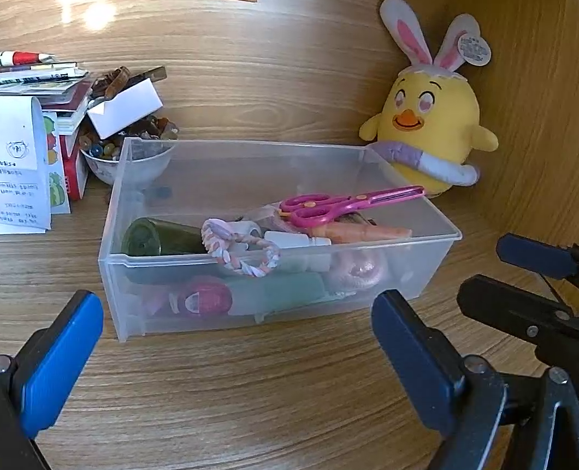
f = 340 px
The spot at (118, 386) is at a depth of 0.172 metres.
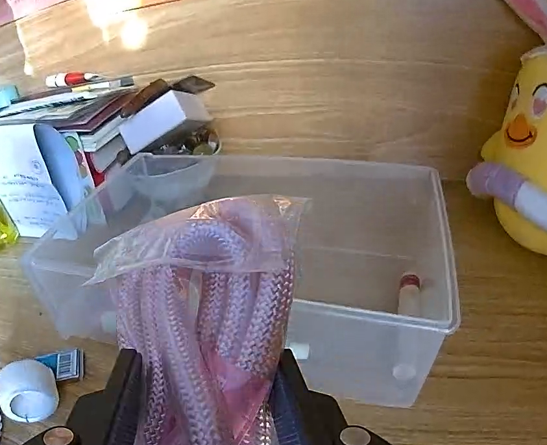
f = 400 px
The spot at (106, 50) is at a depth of 0.415 metres.
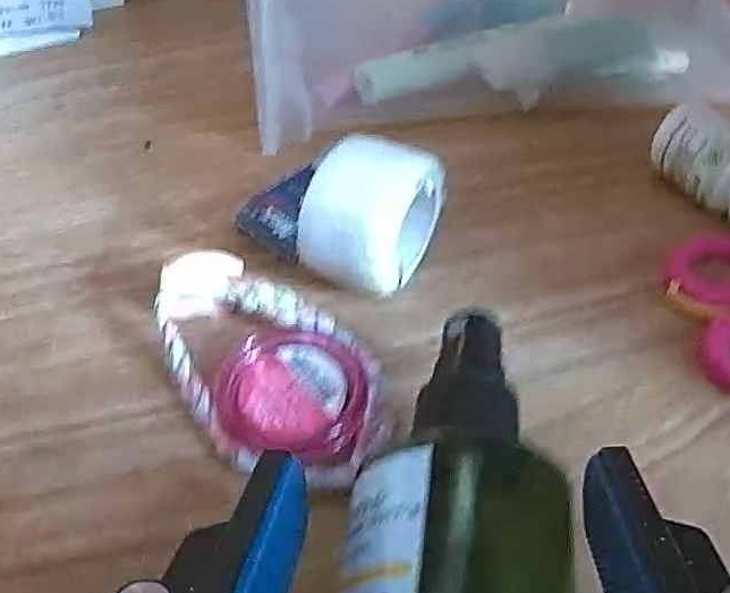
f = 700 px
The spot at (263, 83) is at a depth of 0.215 metres.
